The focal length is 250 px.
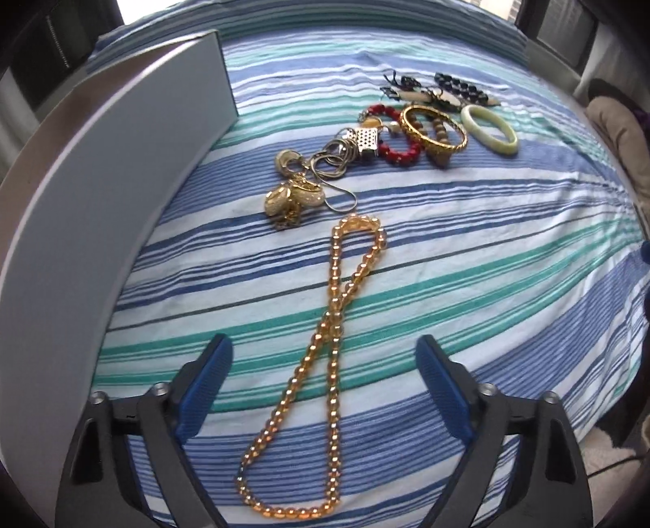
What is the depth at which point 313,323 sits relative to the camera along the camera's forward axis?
0.451ft

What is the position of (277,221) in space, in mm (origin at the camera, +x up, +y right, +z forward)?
(31, -29, 160)

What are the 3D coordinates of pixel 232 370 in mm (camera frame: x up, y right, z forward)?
(-57, -50, 127)

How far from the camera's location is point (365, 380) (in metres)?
0.126

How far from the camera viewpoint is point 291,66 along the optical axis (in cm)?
24.8

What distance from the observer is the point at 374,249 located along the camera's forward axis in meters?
0.151

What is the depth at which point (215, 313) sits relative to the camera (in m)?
0.138

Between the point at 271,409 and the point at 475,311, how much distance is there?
0.449ft

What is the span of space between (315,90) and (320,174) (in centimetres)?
13.1

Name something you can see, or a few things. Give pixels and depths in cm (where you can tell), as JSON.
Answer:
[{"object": "grey box", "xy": [101, 203]}, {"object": "striped bedspread", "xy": [488, 284], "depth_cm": 14.5}]

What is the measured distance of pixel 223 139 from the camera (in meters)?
0.192

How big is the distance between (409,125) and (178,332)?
230mm

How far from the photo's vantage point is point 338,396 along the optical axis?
0.123 metres

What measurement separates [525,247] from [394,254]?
0.399 ft

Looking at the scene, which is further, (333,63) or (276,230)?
(333,63)

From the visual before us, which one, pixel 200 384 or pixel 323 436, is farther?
pixel 323 436

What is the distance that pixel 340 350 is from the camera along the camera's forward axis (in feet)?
0.432

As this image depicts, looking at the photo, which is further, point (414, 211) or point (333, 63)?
point (333, 63)
